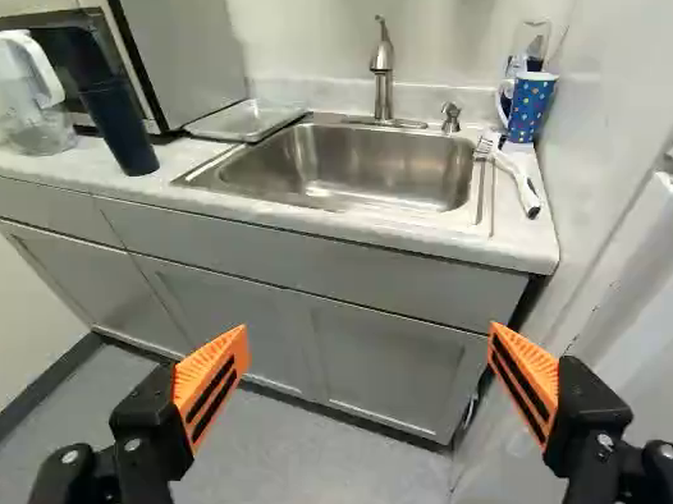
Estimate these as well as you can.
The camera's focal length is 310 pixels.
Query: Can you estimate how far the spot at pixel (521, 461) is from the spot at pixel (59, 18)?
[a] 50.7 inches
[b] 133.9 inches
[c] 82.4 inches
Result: [a]
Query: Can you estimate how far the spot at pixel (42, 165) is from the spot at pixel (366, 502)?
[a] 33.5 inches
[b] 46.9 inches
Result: [b]
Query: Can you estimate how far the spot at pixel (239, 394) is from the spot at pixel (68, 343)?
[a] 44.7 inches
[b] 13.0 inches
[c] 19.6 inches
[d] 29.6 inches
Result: [d]
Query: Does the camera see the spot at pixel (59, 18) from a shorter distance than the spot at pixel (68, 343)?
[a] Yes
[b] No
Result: [a]
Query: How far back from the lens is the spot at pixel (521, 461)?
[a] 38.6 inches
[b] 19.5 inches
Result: [b]
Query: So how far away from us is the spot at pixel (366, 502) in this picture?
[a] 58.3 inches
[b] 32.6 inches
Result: [b]
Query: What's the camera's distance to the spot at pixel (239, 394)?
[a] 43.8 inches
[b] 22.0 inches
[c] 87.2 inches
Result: [a]
